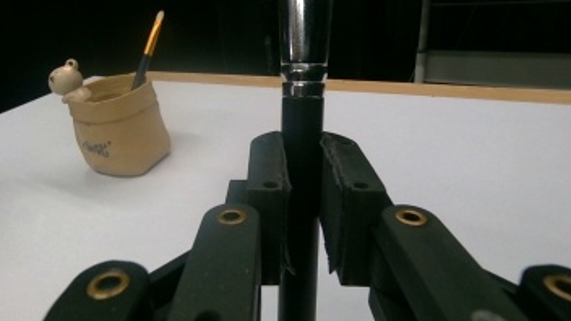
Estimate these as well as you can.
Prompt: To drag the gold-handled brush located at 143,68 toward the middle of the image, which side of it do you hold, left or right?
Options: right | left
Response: right

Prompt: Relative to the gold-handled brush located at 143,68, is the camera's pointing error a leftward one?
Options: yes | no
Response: no

